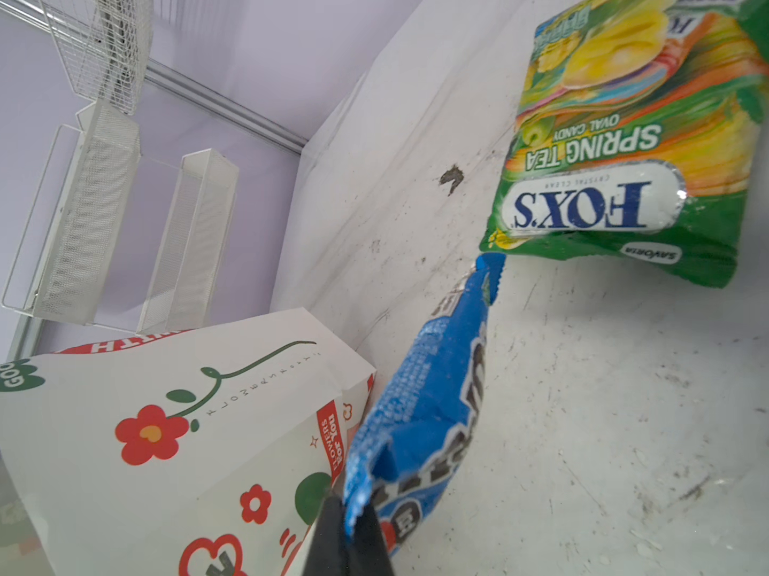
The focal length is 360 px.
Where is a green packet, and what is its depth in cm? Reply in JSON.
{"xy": [647, 95], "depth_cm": 16.6}
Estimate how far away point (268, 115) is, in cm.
80.2
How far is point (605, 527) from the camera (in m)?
0.168
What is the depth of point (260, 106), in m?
0.778
